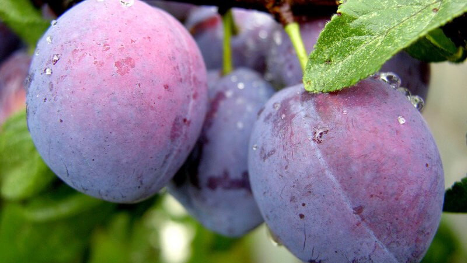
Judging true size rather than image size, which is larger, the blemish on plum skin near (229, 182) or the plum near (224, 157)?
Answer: plum
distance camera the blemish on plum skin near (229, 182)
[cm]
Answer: 13.8
